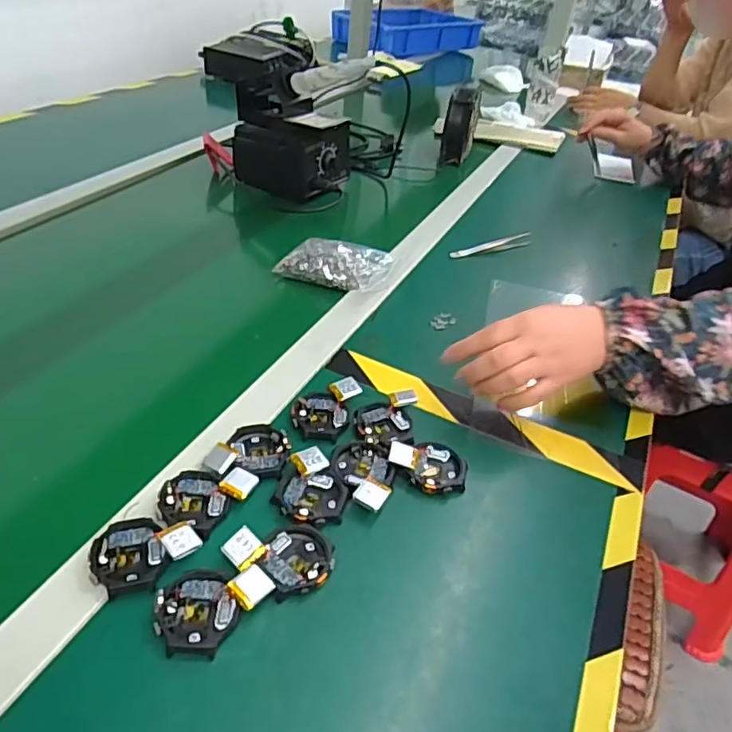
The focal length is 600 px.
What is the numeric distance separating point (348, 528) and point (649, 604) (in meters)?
0.537

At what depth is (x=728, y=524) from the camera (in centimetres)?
137.3

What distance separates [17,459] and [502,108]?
1.229m

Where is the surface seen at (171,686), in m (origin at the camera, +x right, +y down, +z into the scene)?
(-0.107, 0.177, 0.331)

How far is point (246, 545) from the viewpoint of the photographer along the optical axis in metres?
0.394

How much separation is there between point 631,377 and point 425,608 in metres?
0.279

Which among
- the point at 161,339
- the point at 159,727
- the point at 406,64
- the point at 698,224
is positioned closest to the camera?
the point at 159,727

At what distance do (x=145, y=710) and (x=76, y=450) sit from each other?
632 mm

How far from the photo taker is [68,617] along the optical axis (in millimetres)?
358

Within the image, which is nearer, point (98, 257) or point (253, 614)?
point (253, 614)

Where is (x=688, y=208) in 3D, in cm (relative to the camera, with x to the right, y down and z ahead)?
(79.5, -38.8, 147.8)

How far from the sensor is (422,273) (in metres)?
0.745

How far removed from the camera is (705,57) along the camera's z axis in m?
1.475

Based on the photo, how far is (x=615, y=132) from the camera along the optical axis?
1.087m

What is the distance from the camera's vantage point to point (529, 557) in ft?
1.415

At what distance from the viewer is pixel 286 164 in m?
0.881

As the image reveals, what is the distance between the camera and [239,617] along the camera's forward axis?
1.195ft

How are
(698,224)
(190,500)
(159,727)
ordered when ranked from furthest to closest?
(698,224), (190,500), (159,727)

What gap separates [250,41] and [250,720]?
4.934 ft

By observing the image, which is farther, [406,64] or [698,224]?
[406,64]

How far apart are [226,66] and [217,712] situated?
1.425 metres

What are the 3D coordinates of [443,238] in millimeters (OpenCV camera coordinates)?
(107, -175, 822)
